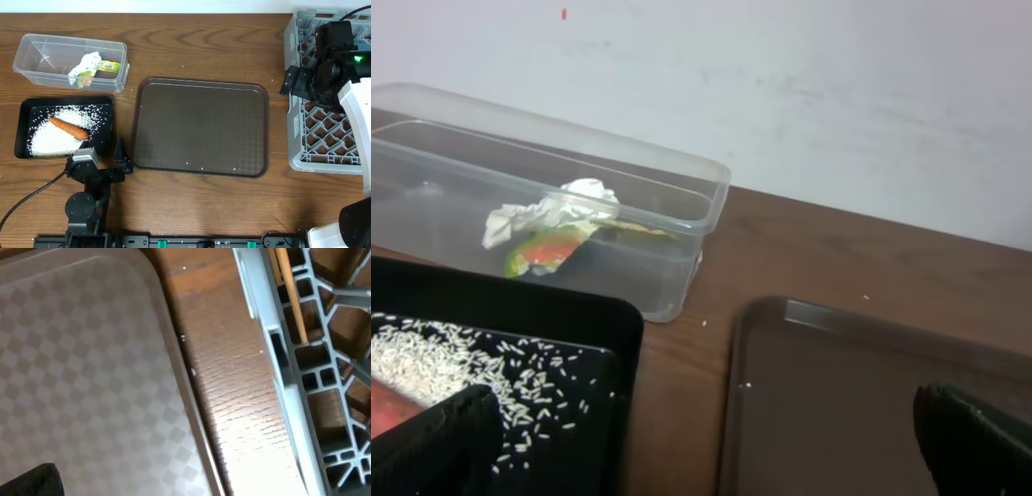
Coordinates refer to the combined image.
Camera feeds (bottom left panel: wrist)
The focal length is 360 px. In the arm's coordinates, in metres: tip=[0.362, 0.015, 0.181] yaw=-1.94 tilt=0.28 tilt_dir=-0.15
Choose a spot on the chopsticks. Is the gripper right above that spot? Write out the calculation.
Chopsticks: at (279, 257)
Spot straight below the gripper: (245, 368)
Offset right in the image ≈ 0.022 m
Offset up in the image ≈ 0.081 m
Image right, in the arm's axes = (cos(yaw), sin(yaw)) = (cos(-1.94), sin(-1.94)) = (-0.361, -0.933)
Image up, in the arm's axes = (-sin(yaw), cos(yaw)) = (0.933, -0.361)
Move = offset right · image right + offset up · image up = 0.022 · (-0.361, -0.933) + 0.081 · (0.933, -0.361) = (0.068, -0.050) m
Target = tip + move = (0.362, 0.015) + (0.068, -0.050) = (0.430, -0.035) m
Distance to move = √(0.068² + (-0.050)²) = 0.084 m
Lined up (within 0.02 m)? 0.084 ≥ 0.02, so no
